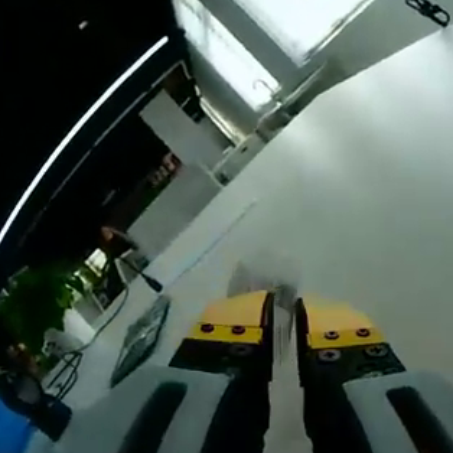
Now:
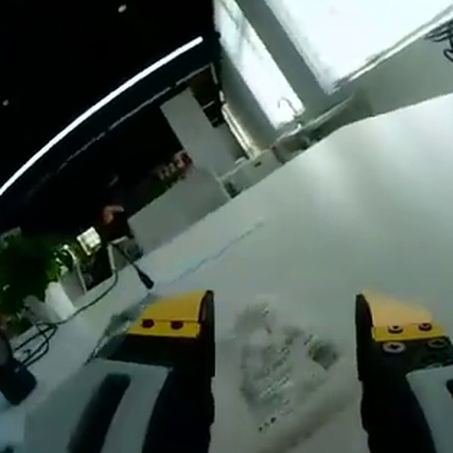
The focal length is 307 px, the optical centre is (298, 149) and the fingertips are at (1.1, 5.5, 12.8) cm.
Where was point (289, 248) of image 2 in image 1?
[285, 221]
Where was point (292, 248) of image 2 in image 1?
[288, 220]
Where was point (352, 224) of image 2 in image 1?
[339, 189]
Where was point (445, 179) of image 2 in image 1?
[427, 122]
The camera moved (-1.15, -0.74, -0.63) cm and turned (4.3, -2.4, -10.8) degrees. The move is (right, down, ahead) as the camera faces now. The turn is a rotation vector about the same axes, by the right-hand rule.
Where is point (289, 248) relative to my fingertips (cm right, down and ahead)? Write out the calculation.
Match in image 1: (285, 221)
Lens distortion: small
With the camera's turn undone = (285, 221) rotated by (-4.3, 2.4, 10.8) degrees = (282, 243)
Parallax in x = 282 − 289 = -7 px, too small to triangulate
Depth by eye ≈ 33.5 cm
Right of the camera ≈ -1.1 cm
Down from the camera ≈ 11.2 cm
Offset = (right, down, depth) − fingertips = (-1.1, 11.2, 33.5) − (1.1, 5.5, 12.8) = (-2.2, 5.7, 20.7) cm
Between the fingers? no
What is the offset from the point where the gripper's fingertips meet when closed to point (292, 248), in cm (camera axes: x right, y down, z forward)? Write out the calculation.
Match in image 1: (288, 220)
Lens distortion: small
With the camera's turn undone = (288, 220) rotated by (-4.3, 2.4, 10.8) degrees = (285, 242)
Parallax in x = 285 − 292 = -7 px, too small to triangulate
Depth by eye ≈ 33.1 cm
Right of the camera ≈ -0.7 cm
Down from the camera ≈ 11.1 cm
Offset = (right, down, depth) − fingertips = (-0.7, 11.1, 33.1) − (1.1, 5.5, 12.8) = (-1.8, 5.6, 20.3) cm
Between the fingers? no
